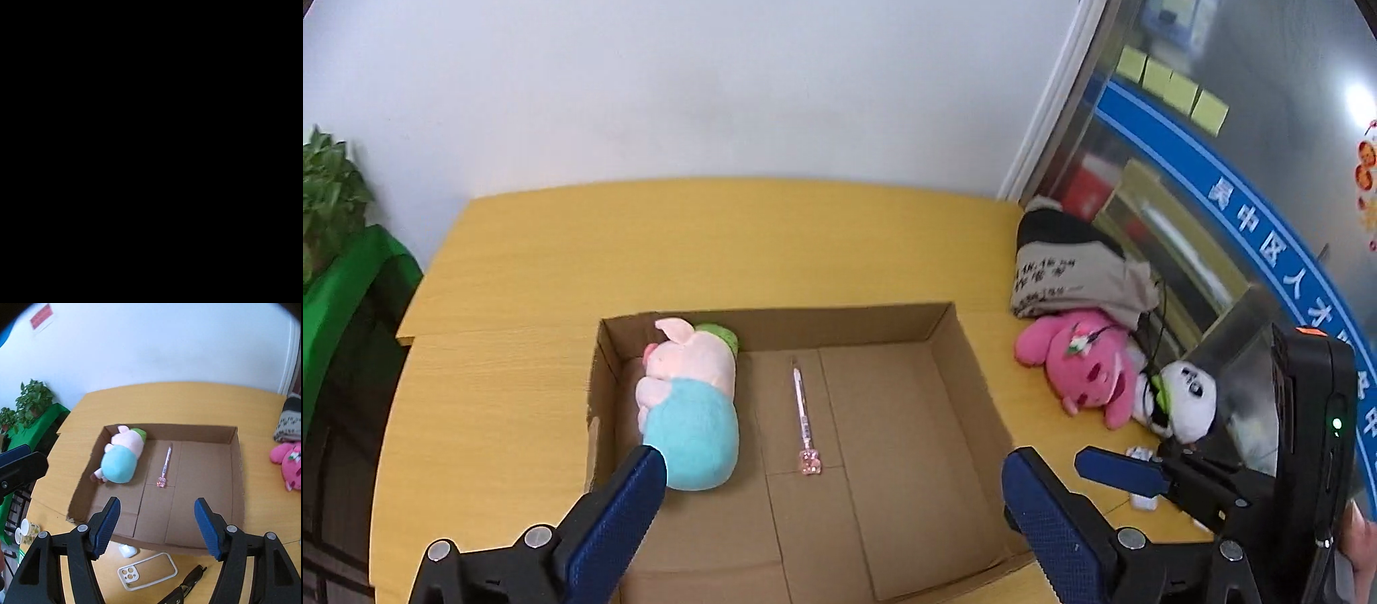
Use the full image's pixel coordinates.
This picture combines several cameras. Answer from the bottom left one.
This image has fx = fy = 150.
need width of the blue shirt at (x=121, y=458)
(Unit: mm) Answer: 96 mm
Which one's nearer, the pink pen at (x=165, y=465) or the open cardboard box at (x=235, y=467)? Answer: The open cardboard box
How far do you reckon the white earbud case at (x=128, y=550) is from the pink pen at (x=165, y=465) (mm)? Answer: 264 mm
